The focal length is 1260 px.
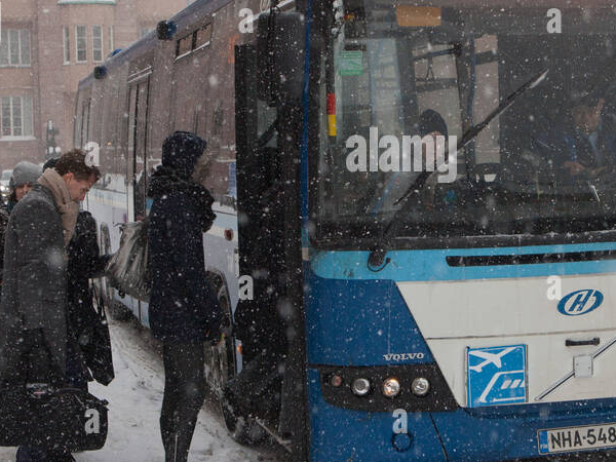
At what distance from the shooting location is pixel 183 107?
402 inches

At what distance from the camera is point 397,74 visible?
241 inches

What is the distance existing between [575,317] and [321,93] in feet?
5.56

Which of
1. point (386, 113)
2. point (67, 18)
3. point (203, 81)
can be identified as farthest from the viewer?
point (67, 18)

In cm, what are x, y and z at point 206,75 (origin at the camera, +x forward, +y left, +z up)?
(937, 75, 115)

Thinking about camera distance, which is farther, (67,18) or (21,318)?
(67,18)

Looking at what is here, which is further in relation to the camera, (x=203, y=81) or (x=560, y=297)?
(x=203, y=81)

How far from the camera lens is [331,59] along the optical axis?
6249 mm

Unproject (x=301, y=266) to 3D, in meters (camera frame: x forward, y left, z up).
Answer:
(6.38, 0.03, -0.18)

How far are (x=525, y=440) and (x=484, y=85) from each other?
179cm

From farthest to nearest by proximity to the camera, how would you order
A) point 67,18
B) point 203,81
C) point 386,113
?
point 67,18 > point 203,81 > point 386,113

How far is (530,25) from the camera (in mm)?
6272

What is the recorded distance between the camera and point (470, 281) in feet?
20.0

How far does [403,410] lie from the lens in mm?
6175

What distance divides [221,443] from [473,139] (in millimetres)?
3421

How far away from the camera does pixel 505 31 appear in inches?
246

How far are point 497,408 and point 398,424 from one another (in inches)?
19.8

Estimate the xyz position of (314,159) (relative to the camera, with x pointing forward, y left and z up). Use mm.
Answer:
(6223, -34, 353)

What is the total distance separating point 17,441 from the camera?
22.3 ft

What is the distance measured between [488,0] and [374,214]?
123cm

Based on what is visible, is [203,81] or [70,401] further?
[203,81]

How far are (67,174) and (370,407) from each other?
2.11 m

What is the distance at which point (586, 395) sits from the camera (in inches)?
248
